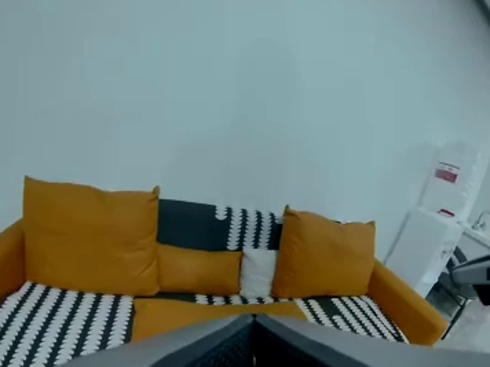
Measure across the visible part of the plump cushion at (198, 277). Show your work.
Real span ≈ 16.1 cm
Edges: (197, 293), (200, 251)
Span in pixels = sqrt((200 - 197)^2 + (293 - 251)^2) = 42 px
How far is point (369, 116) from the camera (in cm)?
88.3
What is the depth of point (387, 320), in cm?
76.9
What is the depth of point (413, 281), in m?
1.088
